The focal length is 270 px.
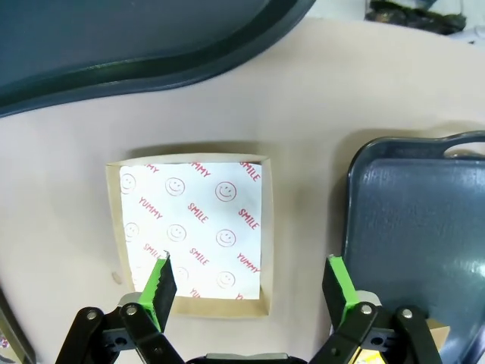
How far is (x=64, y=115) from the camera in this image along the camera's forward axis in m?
0.225

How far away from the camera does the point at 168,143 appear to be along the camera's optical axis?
0.226m

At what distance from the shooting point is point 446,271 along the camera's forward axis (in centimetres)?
23.4

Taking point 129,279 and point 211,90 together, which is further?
point 129,279

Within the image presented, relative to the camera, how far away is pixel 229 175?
0.741ft

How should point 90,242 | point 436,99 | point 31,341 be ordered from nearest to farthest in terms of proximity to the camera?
1. point 436,99
2. point 90,242
3. point 31,341

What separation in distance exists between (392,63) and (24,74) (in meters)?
0.372

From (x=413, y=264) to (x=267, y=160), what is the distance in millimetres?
183

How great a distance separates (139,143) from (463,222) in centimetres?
32.8

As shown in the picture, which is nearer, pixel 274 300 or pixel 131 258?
pixel 131 258

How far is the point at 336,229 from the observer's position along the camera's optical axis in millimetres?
236

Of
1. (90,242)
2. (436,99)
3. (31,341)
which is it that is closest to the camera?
(436,99)

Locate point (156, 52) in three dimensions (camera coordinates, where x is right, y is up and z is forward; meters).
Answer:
(-0.074, 0.116, 0.207)

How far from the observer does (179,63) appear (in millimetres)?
206

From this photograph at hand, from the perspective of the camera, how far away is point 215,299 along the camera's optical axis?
0.254 metres

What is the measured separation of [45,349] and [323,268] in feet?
1.570

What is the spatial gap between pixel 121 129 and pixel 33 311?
33.3 cm

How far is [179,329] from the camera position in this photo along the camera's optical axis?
28.0cm

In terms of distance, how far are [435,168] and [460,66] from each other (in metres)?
0.107

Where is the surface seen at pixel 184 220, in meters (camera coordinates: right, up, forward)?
(-0.052, -0.028, 0.239)

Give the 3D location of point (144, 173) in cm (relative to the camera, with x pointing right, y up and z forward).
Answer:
(-8.5, 1.3, 22.6)

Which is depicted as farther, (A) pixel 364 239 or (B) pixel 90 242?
(B) pixel 90 242

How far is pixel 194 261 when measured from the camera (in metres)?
0.249
